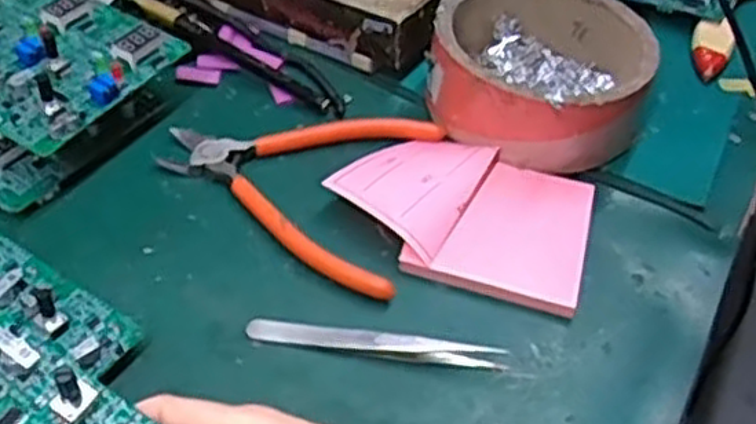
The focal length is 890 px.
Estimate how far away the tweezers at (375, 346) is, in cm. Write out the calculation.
Opposite edges: (244, 331), (504, 365)
Actual size across the view: about 11.6 cm
Size in pixels = sqrt((504 - 244)^2 + (365 - 331)^2) = 262 px
Distance from the camera = focal length * actual size / size in pixels = 890 * 11.6 / 262 = 39.4 cm
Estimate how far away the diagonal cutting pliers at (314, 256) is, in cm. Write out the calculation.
Opposite edges: (170, 134), (446, 134)
Actual size across the view: about 14.5 cm
Size in pixels = 446 - 170 = 276 px
Distance from the camera = focal length * actual size / size in pixels = 890 * 14.5 / 276 = 46.8 cm
